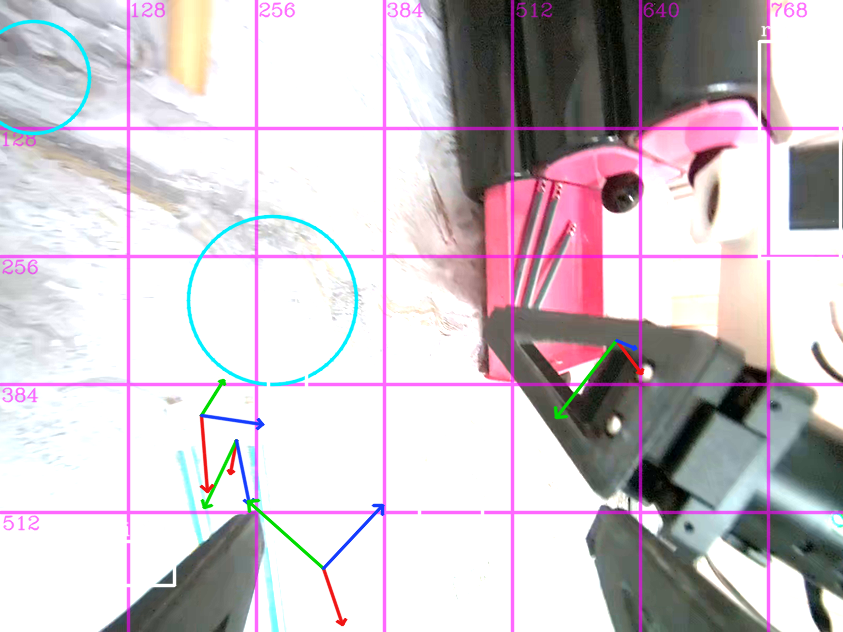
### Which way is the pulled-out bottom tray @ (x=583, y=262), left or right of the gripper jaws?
Right

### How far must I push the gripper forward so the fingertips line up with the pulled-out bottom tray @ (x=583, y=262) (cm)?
30.0 centimetres

